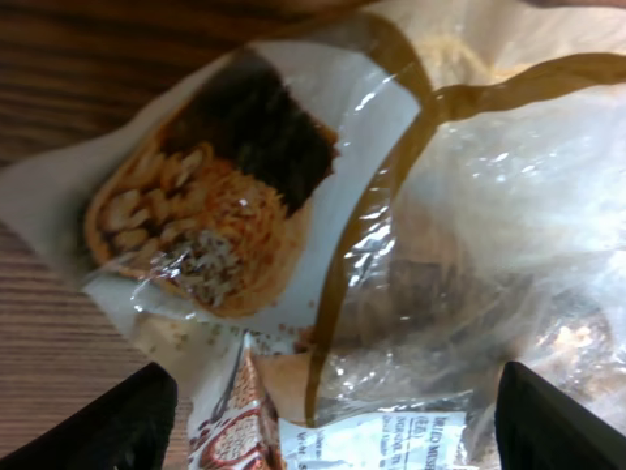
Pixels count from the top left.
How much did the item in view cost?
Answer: I can't tell the cost from this photo.
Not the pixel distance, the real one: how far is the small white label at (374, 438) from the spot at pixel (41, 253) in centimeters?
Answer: ~8.2 cm
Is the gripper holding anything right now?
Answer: It doesn't look like it, as the two dark fingertips are apart with nothing clearly gripped between them.
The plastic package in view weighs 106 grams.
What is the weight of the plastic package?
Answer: 106 grams.
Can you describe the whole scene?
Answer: A shiny, crinkled plastic food package with brown bands lies on a dark wood-grain surface. Its printing includes a picture of food in a round shape, and there is printed text near the bottom. Two dark gripper fingertips show at the lower left and lower right.
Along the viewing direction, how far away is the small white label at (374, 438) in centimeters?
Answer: ~8.6 cm
